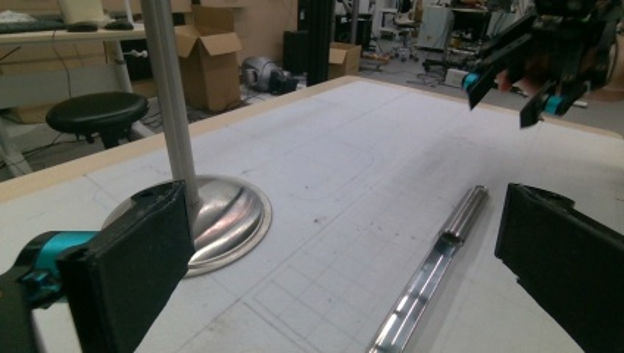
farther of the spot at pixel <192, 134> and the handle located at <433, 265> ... the spot at pixel <192, 134>
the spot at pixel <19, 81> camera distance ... 148.0 centimetres
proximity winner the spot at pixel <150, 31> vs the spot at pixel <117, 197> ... the spot at pixel <150, 31>
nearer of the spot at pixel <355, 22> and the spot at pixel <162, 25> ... the spot at pixel <162, 25>
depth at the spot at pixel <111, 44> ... 164.6 centimetres
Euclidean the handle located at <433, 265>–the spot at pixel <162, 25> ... 26.6 centimetres
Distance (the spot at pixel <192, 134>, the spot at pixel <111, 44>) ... 159.4 centimetres
